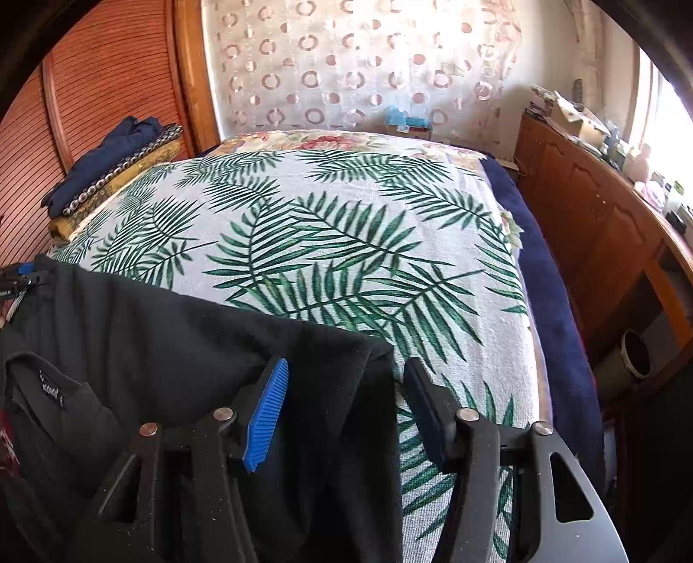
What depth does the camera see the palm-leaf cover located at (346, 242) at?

I'd estimate 18.1cm.

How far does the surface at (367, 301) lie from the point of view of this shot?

It's about 14.8cm away.

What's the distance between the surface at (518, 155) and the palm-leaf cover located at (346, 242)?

211.9cm

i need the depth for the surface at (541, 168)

It's roughly 125.1cm from the lens.

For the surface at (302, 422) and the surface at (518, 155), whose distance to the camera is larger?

The surface at (518, 155), I'd say.

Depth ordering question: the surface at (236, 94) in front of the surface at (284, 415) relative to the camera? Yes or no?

No

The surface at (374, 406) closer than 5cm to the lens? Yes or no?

No

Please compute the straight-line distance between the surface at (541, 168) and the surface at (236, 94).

Around 237.0cm.

